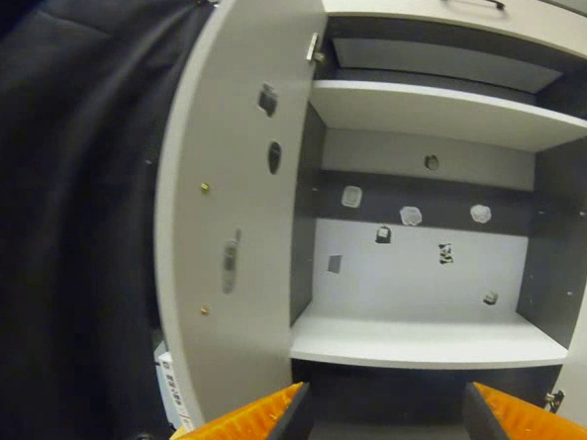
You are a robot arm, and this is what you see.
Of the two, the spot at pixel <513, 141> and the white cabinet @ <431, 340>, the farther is the spot at pixel <513, 141>.
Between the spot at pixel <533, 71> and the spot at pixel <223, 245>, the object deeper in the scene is the spot at pixel <533, 71>.
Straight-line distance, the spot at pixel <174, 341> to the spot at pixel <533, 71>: 72.9cm.
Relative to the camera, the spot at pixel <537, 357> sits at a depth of 31.9cm.
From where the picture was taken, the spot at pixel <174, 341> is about 18.5cm away.
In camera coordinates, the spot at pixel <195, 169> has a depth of 19.8cm.
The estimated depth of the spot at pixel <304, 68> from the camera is 38.8cm.
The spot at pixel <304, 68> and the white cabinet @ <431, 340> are 50.9cm apart.
